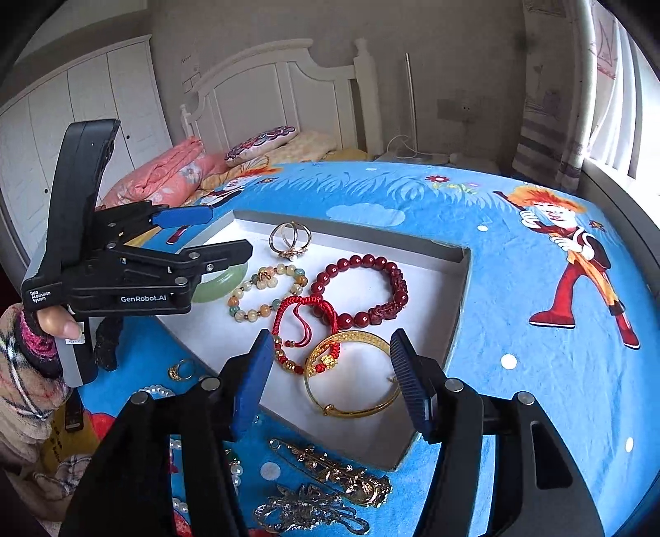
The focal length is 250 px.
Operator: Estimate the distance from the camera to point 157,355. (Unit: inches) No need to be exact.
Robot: 7
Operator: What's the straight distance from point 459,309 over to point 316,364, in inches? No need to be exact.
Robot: 4
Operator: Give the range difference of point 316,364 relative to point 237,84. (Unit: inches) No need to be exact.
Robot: -39
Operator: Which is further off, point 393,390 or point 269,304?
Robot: point 269,304
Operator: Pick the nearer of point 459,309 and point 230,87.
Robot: point 459,309
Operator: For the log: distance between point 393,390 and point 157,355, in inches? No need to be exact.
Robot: 8
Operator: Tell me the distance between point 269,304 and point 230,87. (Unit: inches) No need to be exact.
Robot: 63
